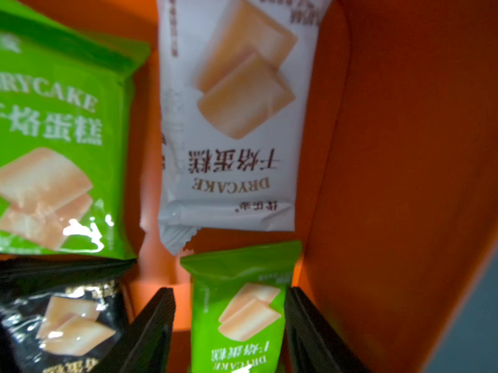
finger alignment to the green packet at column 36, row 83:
Left by 5.7 cm, up by 8.5 cm
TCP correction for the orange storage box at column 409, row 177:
Right by 4.6 cm, up by 6.4 cm
